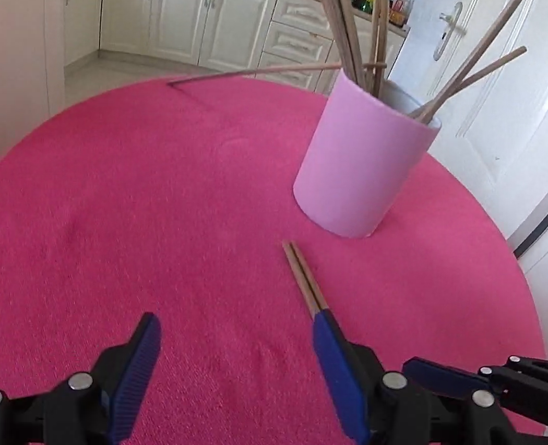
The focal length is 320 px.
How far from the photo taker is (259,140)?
303 mm

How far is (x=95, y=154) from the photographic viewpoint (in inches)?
8.47

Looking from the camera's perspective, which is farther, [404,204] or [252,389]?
[404,204]

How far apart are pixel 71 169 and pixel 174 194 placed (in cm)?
8.1

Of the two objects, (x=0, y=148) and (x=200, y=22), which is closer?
(x=0, y=148)

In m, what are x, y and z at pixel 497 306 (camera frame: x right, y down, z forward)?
(0.230, 0.080, 0.263)

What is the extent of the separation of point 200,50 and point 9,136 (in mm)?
1899

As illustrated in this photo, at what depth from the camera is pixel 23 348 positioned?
114 mm

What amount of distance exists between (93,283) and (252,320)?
9.2cm

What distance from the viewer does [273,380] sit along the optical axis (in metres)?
0.157

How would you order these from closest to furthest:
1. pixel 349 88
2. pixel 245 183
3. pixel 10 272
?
1. pixel 10 272
2. pixel 349 88
3. pixel 245 183

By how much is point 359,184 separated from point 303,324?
0.337ft

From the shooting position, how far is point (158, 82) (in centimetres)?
32.5

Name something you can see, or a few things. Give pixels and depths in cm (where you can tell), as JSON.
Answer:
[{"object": "pink cloth", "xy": [128, 227], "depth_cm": 18.3}, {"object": "white door", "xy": [546, 97]}, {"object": "pink cup", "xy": [363, 165], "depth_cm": 21.0}]

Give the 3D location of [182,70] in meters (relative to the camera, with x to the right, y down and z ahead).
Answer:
(-0.586, -1.034, 1.940)

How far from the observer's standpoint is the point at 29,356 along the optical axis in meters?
0.114

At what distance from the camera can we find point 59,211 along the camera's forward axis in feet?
0.562

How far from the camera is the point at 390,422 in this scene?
63 millimetres
